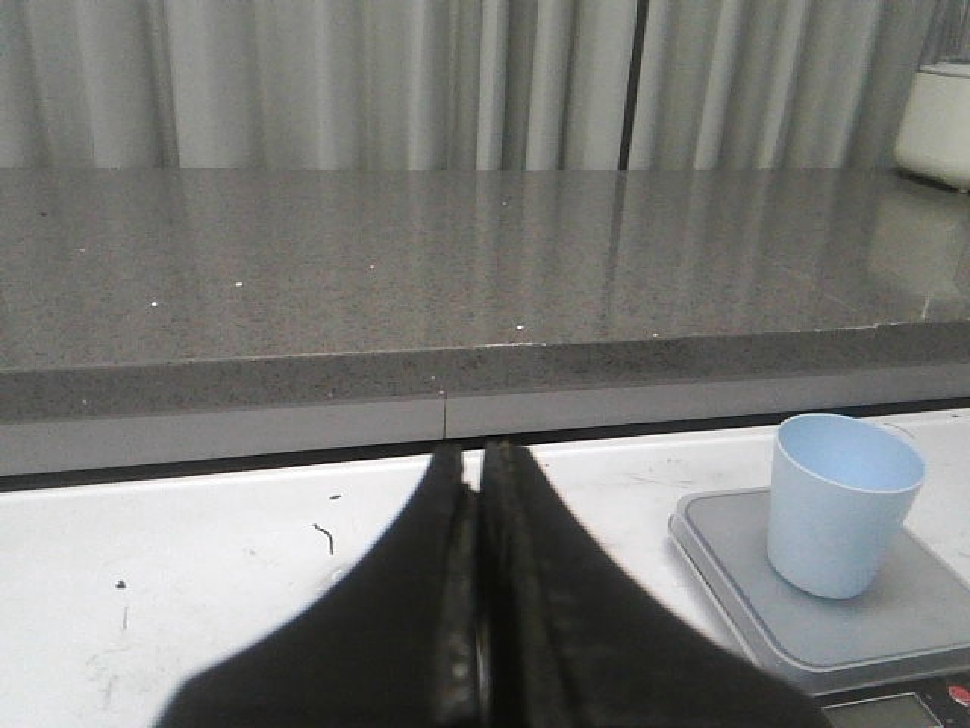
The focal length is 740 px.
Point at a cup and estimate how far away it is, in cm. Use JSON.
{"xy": [813, 542], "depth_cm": 40.6}
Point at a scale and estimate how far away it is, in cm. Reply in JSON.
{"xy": [881, 655], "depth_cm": 38.9}
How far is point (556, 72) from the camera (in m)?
1.134
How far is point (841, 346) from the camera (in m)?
0.642
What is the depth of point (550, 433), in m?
0.628
